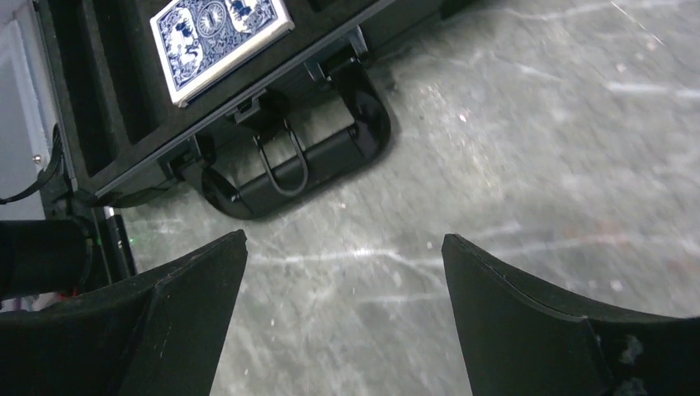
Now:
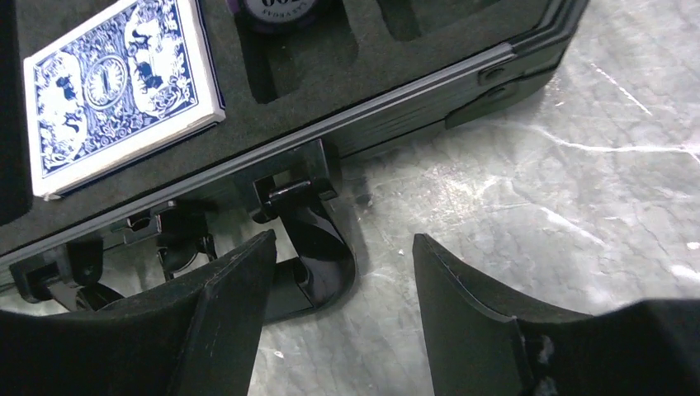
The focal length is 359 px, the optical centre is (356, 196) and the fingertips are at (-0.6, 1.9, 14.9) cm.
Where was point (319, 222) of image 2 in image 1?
[365, 89]
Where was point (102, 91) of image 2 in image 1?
[210, 26]
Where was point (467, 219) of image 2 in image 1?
[465, 83]
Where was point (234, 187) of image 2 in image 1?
[304, 72]
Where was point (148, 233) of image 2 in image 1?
[252, 112]
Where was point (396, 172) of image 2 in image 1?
[412, 61]
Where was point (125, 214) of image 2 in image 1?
[233, 104]
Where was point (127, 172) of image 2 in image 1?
[232, 76]
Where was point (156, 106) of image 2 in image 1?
[249, 26]
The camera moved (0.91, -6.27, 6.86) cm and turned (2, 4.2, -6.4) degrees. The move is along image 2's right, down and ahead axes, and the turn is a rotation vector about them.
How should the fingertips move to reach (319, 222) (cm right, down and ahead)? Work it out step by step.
Same point in image 1: (365, 89)
Lens distortion: small
Corrected for the turn = (365, 89) rotated by (-2, -4.2, 6.4) degrees = (350, 103)
Parallax in y = 103 - 222 = -119 px
Pixels from centre = 103 - 196 = -93 px
Depth = (focal length * move down - pixels from centre * move ahead) / parallax = (359 * (-6.27) - (-93) * 6.86) / (-119) = (-2250.93 - (-637.98)) / (-119) = -1612.95 / (-119) = 13.6 cm
Right of the camera = (x - centre x) * depth / focal length = (319 - 356) * 13.6 / 359 = -1.4 cm
Down from the camera = (y - centre y) * depth / focal length = (222 - 196) * 13.6 / 359 = 1.0 cm
From the fingertips = (right, down, depth) - fingertips = (-1.4, 1.0, 13.6) - (-0.6, 1.9, 14.9) = (-0.8, -0.9, -1.3) cm
Would the fingertips close on that exact spot? maybe
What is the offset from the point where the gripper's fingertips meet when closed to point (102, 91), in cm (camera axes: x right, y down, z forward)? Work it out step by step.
Same point in image 1: (210, 26)
Lens distortion: small
Corrected for the turn = (210, 26) rotated by (-2, -4.2, 6.4) degrees = (201, 19)
Parallax in x = 201 - 102 = 99 px
Pixels from centre = 201 - 356 = -155 px
Depth = (focal length * move right - pixels from centre * move ahead) / parallax = (359 * 0.91 - (-155) * 6.86) / 99 = (326.69 - (-1063.3)) / 99 = 1389.99 / 99 = 14.0 cm
Right of the camera = (x - centre x) * depth / focal length = (102 - 356) * 14.0 / 359 = -9.9 cm
Down from the camera = (y - centre y) * depth / focal length = (91 - 196) * 14.0 / 359 = -4.1 cm
From the fingertips = (right, down, depth) - fingertips = (-9.9, -4.1, 14.0) - (-0.6, 1.9, 14.9) = (-9.3, -6.0, -0.9) cm
Would the fingertips close on that exact spot? no
